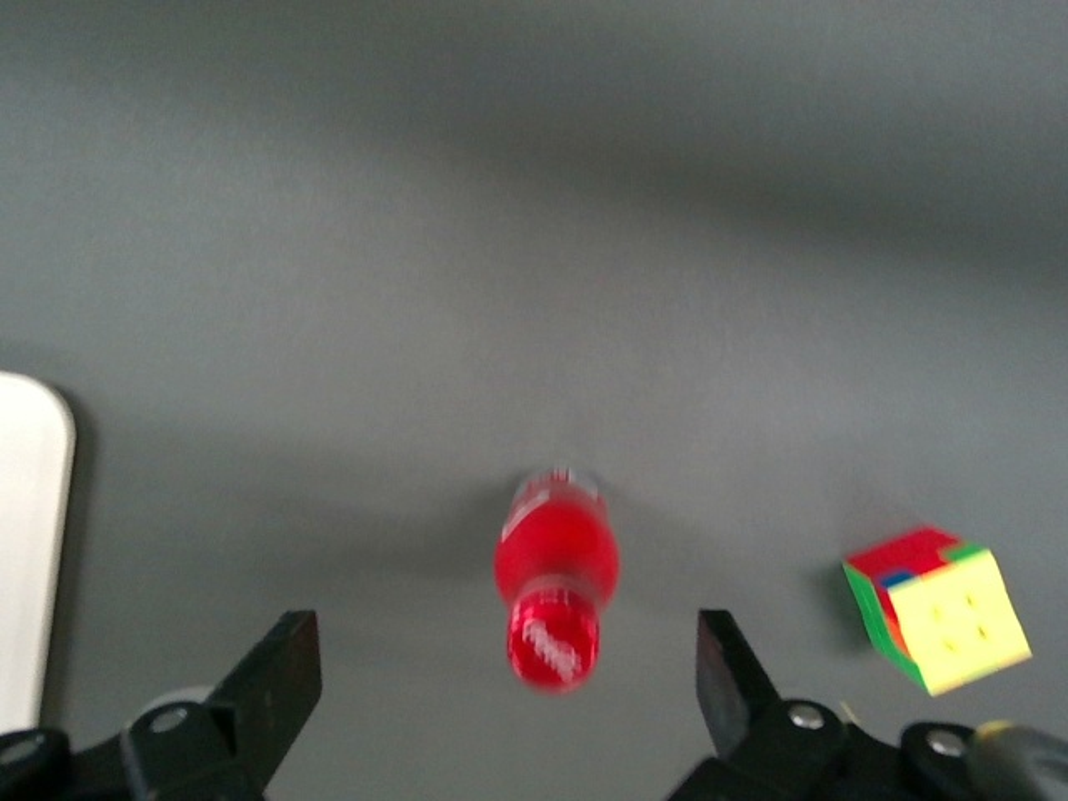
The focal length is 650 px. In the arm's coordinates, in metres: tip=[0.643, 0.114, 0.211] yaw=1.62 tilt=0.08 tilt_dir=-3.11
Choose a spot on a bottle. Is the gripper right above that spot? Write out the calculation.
Bottle: pixel (559, 588)
Going straight down, the gripper lands at: (520, 510)
Gap right in the image: about 0.015 m
Gap up in the image: about -0.012 m
Image right, in the arm's axes = (cos(yaw), sin(yaw)) = (cos(1.62), sin(1.62)) = (-0.049, 0.999)
Image up, in the arm's axes = (-sin(yaw), cos(yaw)) = (-0.999, -0.049)
Move = gap right * image right + gap up * image up = 0.015 * (-0.049, 0.999) + (-0.012) * (-0.999, -0.049) = (0.011, 0.016) m
Target = tip + move = (0.643, 0.114) + (0.011, 0.016) = (0.654, 0.130) m
Distance to move = sqrt(0.011^2 + 0.016^2) = 0.019 m
Lined up (within 0.02 m)? 0.019 < 0.02, so yes
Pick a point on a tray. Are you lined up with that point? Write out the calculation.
Tray: pixel (29, 559)
Going straight down, the gripper lands at: (520, 510)
Gap right in the image: about -0.295 m
Gap up in the image: about -0.046 m
Image right, in the arm's axes = (cos(yaw), sin(yaw)) = (cos(1.62), sin(1.62)) = (-0.049, 0.999)
Image up, in the arm's axes = (-sin(yaw), cos(yaw)) = (-0.999, -0.049)
Move = gap right * image right + gap up * image up = -0.295 * (-0.049, 0.999) + (-0.046) * (-0.999, -0.049) = (0.060, -0.292) m
Target = tip + move = (0.643, 0.114) + (0.060, -0.292) = (0.703, -0.178) m
Distance to move = sqrt(0.060^2 + (-0.292)^2) = 0.298 m
Lined up (within 0.02 m)? 0.298 >= 0.02, so no
